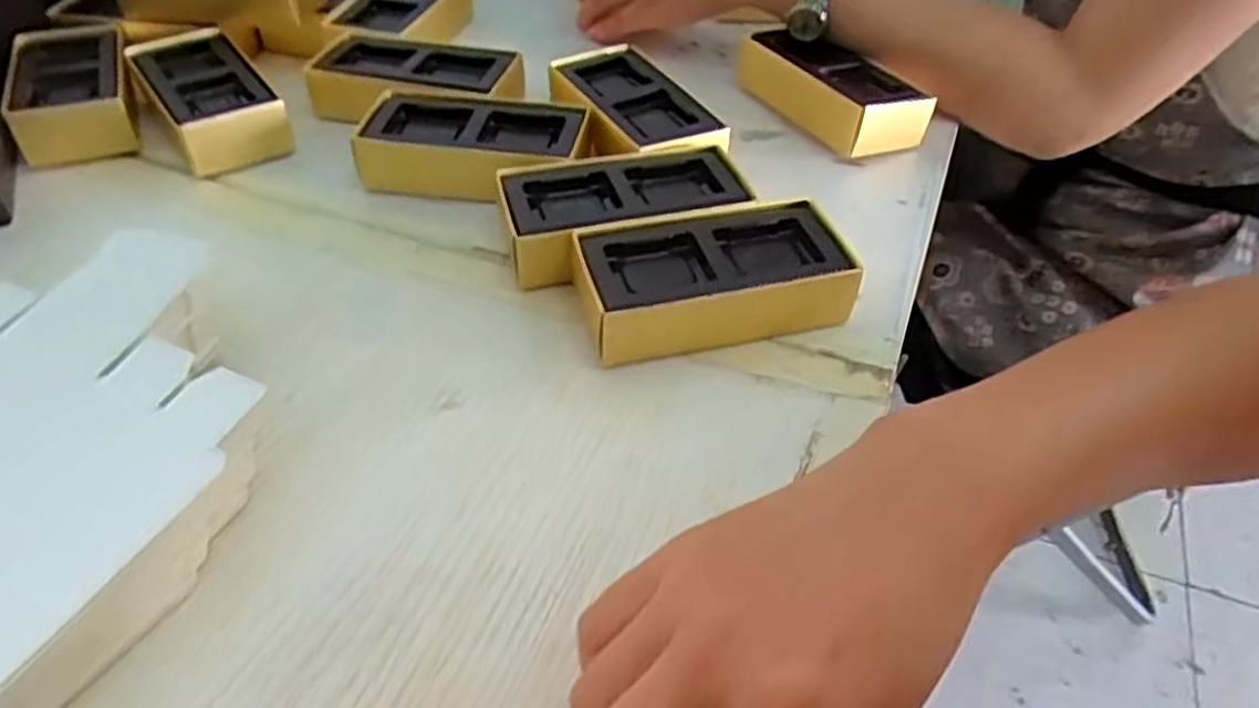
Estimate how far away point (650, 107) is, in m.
0.449
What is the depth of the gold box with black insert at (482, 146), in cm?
44.4
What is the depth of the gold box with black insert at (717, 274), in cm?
36.6
